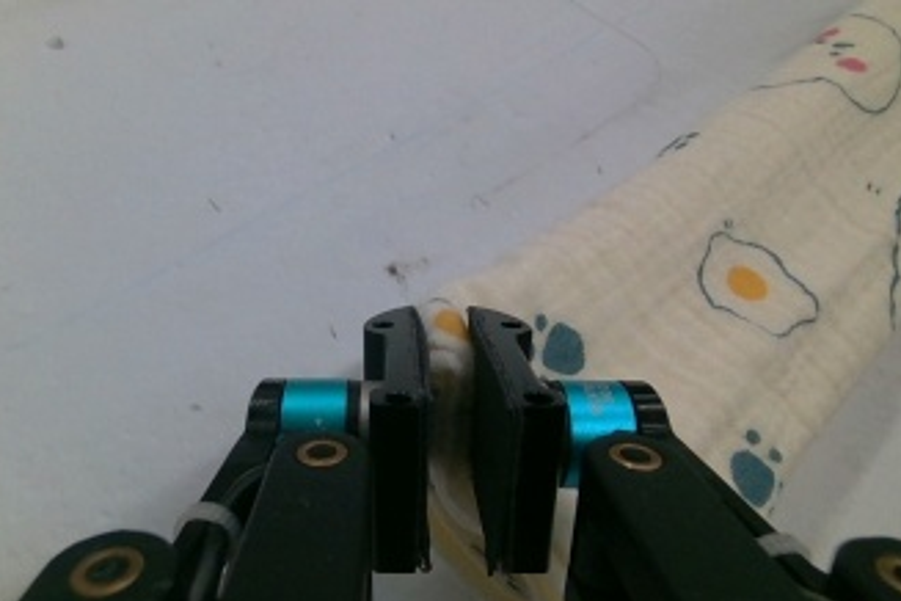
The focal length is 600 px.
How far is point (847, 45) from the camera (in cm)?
20.7
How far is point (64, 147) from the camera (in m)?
0.187
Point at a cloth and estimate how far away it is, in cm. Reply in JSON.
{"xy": [720, 288], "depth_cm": 15.6}
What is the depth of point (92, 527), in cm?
12.5
